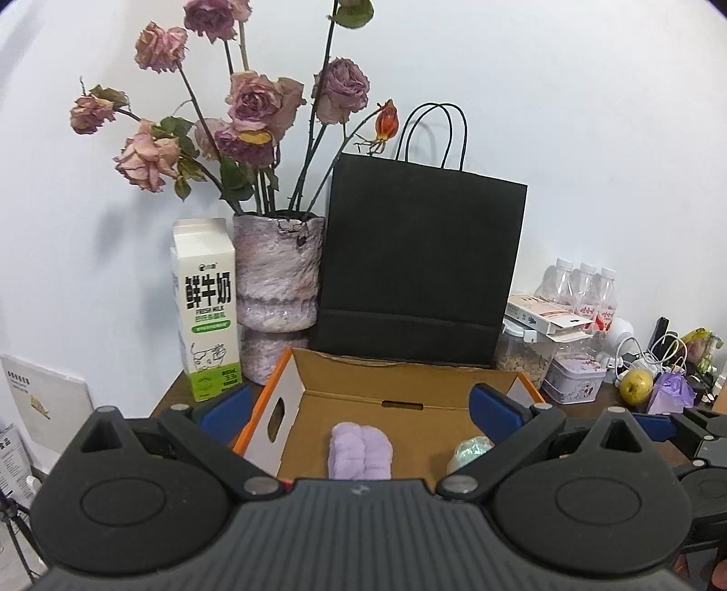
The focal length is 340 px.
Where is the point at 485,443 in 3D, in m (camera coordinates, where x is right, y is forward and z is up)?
(0.125, 0.306, -0.141)

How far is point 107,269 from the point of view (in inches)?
19.72

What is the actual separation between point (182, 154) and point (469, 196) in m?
0.340

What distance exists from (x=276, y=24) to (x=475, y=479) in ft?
1.989

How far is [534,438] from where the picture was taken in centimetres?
7.4

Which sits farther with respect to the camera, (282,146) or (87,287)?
(87,287)

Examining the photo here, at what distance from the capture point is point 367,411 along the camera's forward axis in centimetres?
43.3

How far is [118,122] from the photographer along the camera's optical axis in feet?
1.374

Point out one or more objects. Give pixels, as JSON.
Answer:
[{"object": "cables", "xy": [659, 350]}]

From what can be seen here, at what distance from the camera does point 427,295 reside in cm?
43.1

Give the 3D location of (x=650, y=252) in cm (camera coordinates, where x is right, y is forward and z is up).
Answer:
(63.3, 53.4, 11.1)

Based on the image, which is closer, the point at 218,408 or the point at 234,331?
the point at 218,408

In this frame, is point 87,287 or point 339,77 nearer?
point 339,77

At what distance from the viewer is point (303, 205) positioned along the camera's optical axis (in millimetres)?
469

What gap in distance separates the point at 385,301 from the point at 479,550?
1.293 feet

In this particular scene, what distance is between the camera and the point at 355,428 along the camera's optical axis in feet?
1.080

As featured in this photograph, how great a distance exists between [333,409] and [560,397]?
36.7cm

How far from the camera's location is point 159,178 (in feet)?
0.909
